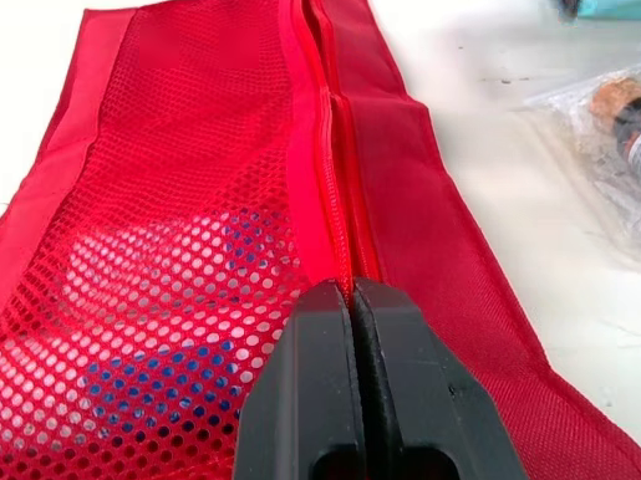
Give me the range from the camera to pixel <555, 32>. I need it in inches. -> Roughly 9.3 inches.
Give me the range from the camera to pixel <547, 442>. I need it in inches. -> Roughly 4.2 inches.
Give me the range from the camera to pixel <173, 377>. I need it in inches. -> Roughly 4.2 inches.
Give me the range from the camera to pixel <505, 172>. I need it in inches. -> Roughly 7.2 inches.
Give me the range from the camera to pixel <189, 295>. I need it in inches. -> Roughly 4.6 inches.
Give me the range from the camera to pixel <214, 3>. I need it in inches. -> Roughly 9.5 inches.
